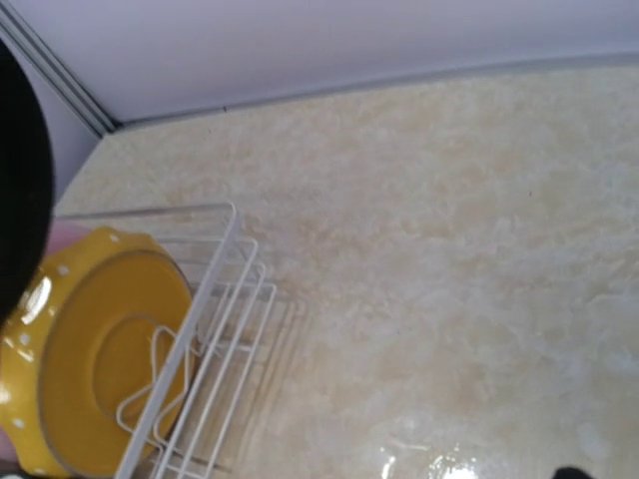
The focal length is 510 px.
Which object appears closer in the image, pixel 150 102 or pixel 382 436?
pixel 382 436

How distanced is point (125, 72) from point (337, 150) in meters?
0.444

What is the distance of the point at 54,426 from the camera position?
28.4 cm

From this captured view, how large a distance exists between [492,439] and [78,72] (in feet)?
2.793

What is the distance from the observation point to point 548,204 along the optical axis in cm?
39.6

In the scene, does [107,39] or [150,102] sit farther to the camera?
[150,102]

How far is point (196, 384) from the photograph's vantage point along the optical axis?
422 millimetres

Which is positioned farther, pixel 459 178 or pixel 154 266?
pixel 459 178

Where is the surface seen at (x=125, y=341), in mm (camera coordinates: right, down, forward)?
(-134, 72, 344)

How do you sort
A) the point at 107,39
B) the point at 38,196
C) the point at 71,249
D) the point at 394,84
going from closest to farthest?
the point at 38,196 → the point at 71,249 → the point at 394,84 → the point at 107,39

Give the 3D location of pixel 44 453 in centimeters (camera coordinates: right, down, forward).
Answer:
(-16.7, 13.2, 27.9)

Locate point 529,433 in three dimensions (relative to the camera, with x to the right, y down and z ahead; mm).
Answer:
(138, 124, 300)

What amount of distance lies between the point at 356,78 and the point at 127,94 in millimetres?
428

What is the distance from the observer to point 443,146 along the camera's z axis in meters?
0.487

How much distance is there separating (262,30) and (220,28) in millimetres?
63

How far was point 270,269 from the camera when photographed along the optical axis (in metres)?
0.487

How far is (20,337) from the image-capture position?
271 millimetres

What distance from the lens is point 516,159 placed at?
0.438 meters

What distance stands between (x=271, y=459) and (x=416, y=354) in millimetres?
135

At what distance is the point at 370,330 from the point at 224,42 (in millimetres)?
464

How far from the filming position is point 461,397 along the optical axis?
0.334 metres

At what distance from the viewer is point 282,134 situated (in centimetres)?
62.0

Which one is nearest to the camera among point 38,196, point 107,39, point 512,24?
point 38,196
